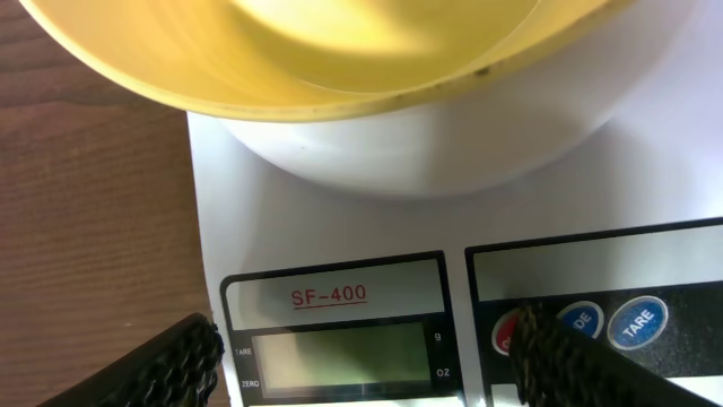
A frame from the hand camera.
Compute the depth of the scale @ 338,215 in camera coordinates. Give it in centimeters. From where the picture was taken, the scale @ 338,215 is about 10.5 cm away.
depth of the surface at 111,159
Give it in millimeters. The surface at 111,159 is at a depth of 147 mm.
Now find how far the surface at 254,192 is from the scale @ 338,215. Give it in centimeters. As the crow flies, the scale @ 338,215 to the surface at 254,192 is 2.7 cm.
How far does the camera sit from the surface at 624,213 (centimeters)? The surface at 624,213 has a depth from the camera of 9.1 cm.
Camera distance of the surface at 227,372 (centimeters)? From the viewpoint of this photo, the surface at 227,372 is 11.5 cm away.
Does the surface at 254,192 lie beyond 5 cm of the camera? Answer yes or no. Yes.
